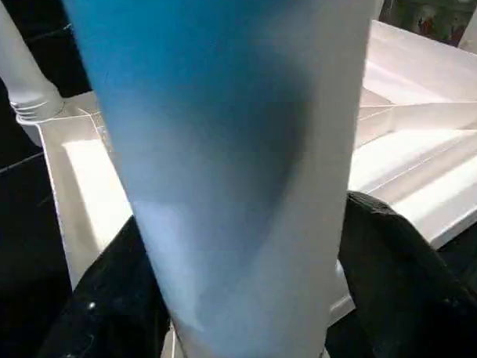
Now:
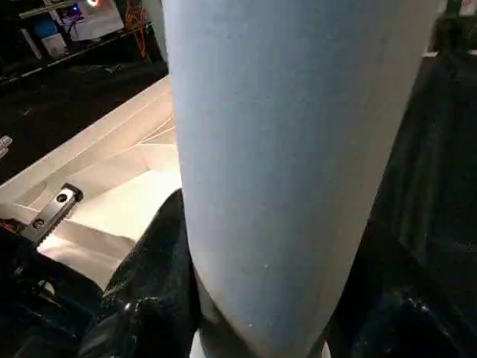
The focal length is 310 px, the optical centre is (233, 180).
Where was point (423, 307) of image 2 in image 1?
on the gripper
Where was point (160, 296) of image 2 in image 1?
on the gripper
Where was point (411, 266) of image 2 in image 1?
on the gripper
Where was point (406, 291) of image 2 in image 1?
on the gripper
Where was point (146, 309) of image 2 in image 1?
on the gripper
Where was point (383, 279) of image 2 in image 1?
on the gripper
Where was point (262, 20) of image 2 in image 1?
out of view
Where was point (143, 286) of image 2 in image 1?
on the gripper
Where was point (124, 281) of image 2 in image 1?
on the gripper
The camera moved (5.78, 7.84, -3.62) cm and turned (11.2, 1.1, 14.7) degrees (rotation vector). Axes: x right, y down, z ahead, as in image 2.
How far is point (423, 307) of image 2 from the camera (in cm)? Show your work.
Match in image 1: it moves with the camera, so can't triangulate
Estimated depth ≈ 5.8 cm
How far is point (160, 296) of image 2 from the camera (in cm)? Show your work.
Match in image 1: it moves with the camera, so can't triangulate
Estimated depth ≈ 5.9 cm
